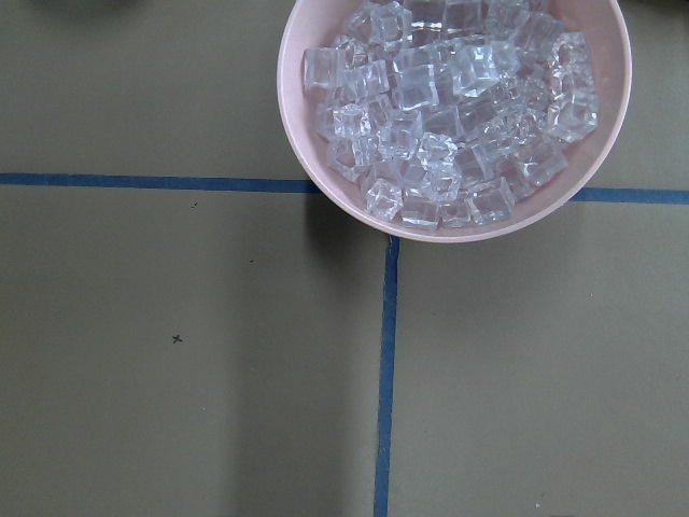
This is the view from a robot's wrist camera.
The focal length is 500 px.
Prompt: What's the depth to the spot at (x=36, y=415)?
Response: about 40.6 cm

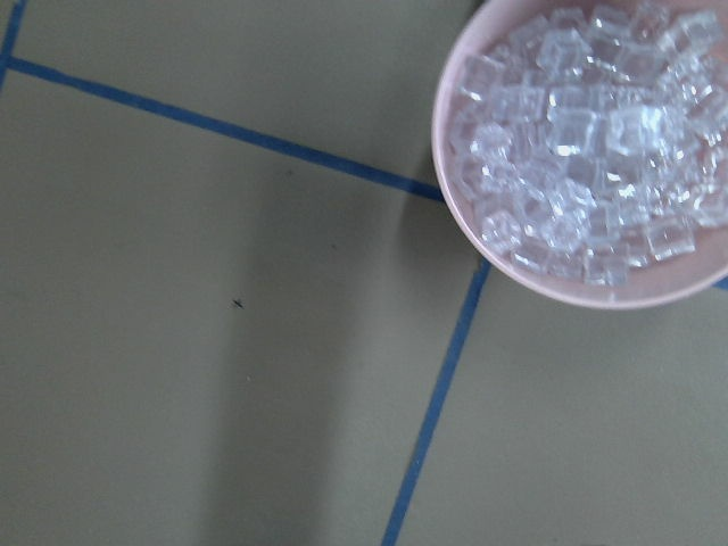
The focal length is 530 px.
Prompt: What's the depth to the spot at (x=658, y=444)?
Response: about 39.1 cm

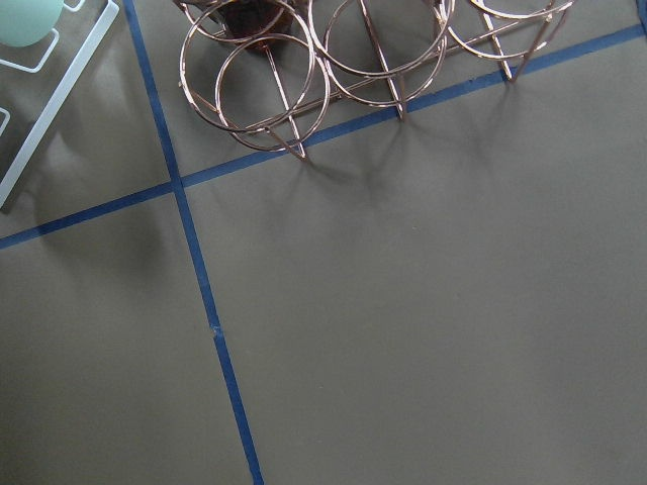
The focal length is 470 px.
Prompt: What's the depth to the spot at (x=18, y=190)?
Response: about 45.0 cm

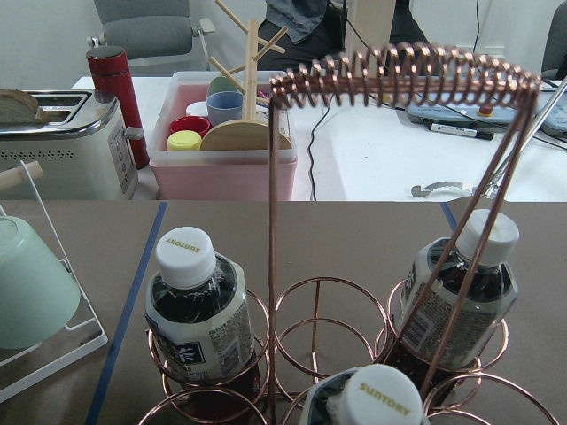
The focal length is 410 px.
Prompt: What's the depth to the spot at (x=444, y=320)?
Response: about 25.4 cm

